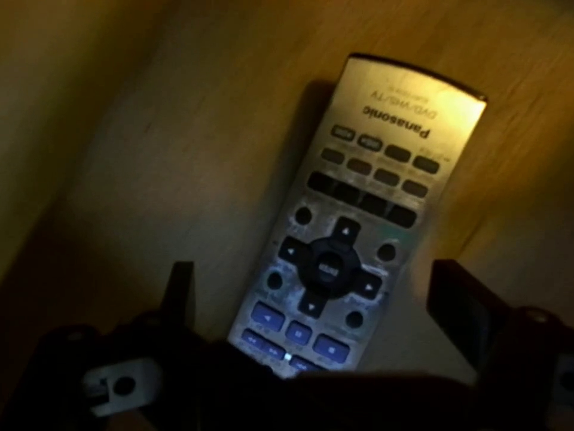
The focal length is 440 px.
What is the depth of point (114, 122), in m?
0.207
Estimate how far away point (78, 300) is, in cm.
21.1
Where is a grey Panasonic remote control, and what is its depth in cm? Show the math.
Position in the image: (403, 114)
Opposite edges: (289, 194), (413, 249)
Apparent span = sqrt((413 - 289)^2 + (249 - 194)^2) = 136 px
True span: about 4.8 cm
Distance from the camera = focal length * true span / apparent span = 440 * 4.8 / 136 = 15.5 cm
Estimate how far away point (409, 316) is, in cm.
17.6
